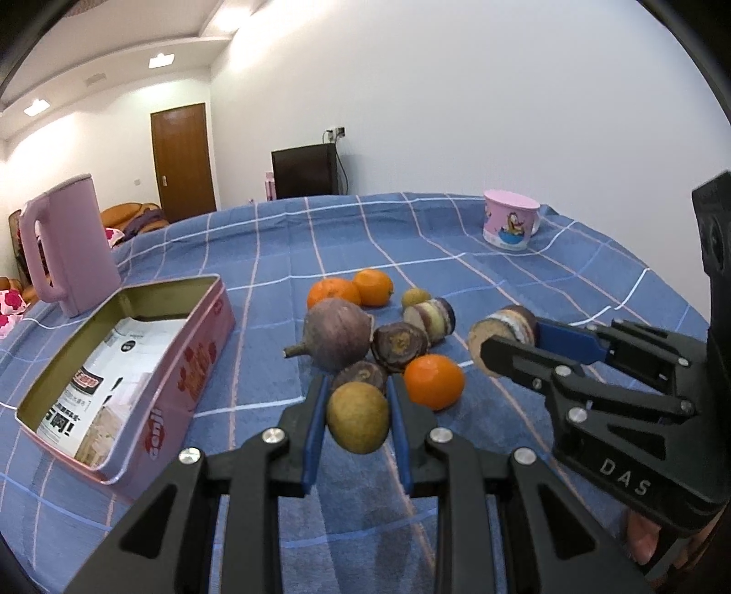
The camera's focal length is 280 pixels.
Who is nearer to the camera, the spot at pixel (208, 207) or the spot at pixel (395, 537)? Reply in plain English.
Pretty sure it's the spot at pixel (395, 537).
Of the two, the spot at pixel (267, 423) and the spot at pixel (282, 469), which is closest to the camera? Reply in plain English.
I'd say the spot at pixel (282, 469).
How far is the spot at pixel (144, 357) located from the spot at pixel (282, 469) in centimeters? Reply in plain English.
About 22.1 cm, straight-line.
Could you figure out which of the spot at pixel (144, 357) and the spot at pixel (225, 91) is farther away? Reply in plain English.
The farther one is the spot at pixel (225, 91).
Along the viewing direction, how far away is the spot at pixel (403, 521) in centimeters? Reply in plain English.
That's 10.3 cm.
Please estimate how far the spot at pixel (403, 521) lies from the spot at pixel (395, 537). Measure in centimeters. Reply in plain English.
Around 1.0 cm.
